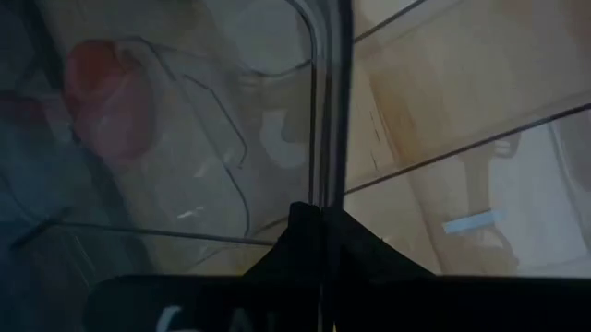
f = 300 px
- the surface at (182, 19) vs the surface at (334, 210) closest: The surface at (334, 210)
- nearest to cam (the surface at (388, 159)|the surface at (197, 85)): The surface at (388, 159)
- shallower of the surface at (577, 233) and the surface at (232, 143): The surface at (577, 233)
- the surface at (277, 74) depth: 0.277 m
